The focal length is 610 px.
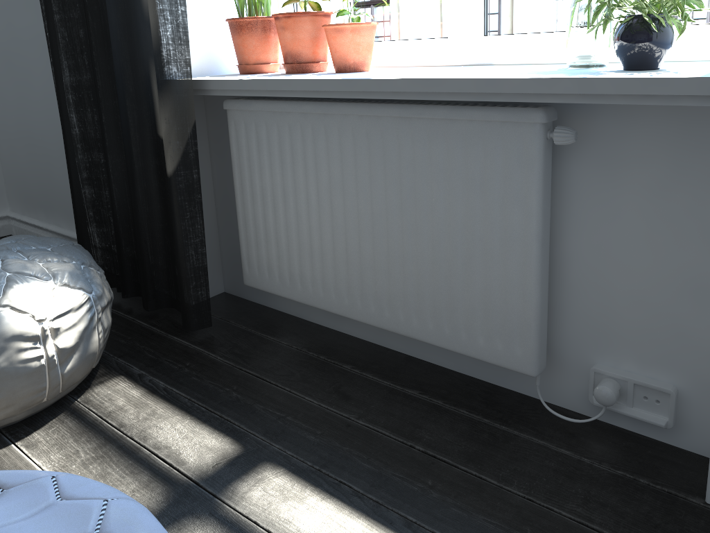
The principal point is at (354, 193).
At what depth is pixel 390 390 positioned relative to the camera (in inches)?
60.3

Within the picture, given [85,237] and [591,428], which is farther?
[85,237]

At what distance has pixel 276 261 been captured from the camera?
1.84m

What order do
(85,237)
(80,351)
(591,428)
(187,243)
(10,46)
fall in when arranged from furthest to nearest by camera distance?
(10,46) > (85,237) > (187,243) > (80,351) > (591,428)

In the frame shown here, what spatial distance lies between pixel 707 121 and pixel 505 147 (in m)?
0.37

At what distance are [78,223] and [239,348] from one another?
2.69ft

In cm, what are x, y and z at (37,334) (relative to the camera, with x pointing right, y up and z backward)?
(-74, -33, -142)

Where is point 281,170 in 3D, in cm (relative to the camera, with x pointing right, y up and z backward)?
(-21, 7, -174)

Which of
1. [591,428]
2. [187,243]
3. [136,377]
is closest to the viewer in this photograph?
[591,428]

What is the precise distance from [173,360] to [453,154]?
100 cm

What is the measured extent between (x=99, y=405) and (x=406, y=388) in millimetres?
771

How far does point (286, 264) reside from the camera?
1.82 m

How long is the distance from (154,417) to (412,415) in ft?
2.03

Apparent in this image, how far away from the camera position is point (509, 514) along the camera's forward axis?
3.65ft

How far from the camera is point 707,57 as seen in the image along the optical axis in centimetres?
141

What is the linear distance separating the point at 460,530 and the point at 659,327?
56cm

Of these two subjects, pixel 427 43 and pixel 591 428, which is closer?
pixel 591 428

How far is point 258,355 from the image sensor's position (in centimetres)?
174

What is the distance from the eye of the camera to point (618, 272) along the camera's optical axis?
1.27 meters

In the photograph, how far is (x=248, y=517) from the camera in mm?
1141

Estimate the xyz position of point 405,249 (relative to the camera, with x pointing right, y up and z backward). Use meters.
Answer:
(0.13, -0.14, -1.51)

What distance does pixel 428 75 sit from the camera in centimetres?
141

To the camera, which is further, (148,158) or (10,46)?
(10,46)
